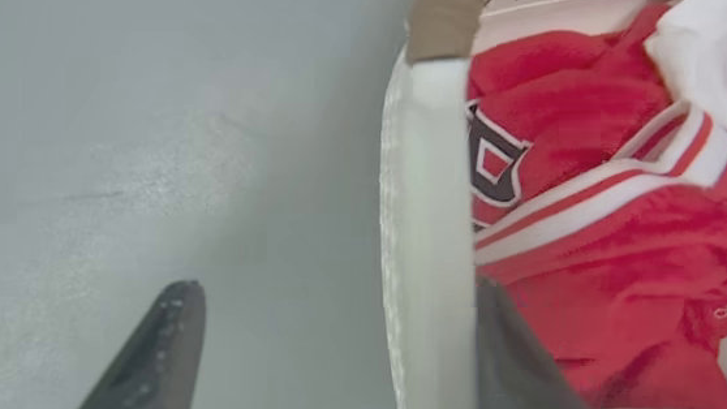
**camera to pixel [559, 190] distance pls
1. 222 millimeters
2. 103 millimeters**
1

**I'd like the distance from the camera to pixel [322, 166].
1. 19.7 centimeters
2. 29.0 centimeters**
2

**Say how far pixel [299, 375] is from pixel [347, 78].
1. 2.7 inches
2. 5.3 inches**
2

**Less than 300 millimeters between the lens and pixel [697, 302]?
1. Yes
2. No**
1

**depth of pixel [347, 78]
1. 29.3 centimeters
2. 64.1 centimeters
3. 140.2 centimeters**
1

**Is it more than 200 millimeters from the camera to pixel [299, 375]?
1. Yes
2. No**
1

